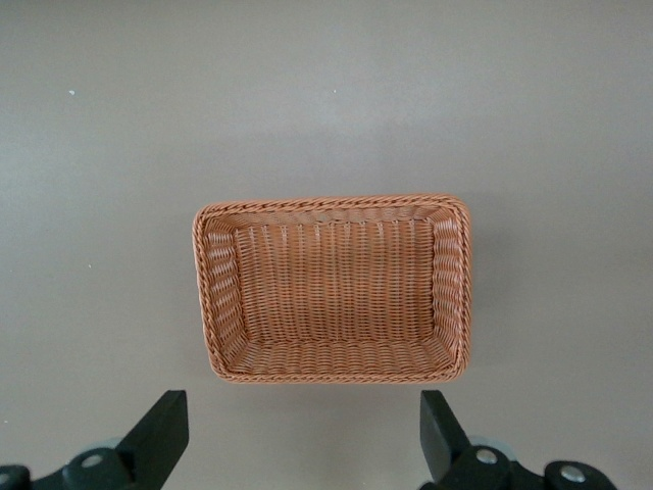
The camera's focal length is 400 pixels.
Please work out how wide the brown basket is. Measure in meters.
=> Approximately 0.239 metres.
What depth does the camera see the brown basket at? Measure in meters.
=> Approximately 0.556 metres.
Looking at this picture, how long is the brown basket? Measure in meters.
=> Approximately 0.340 metres.
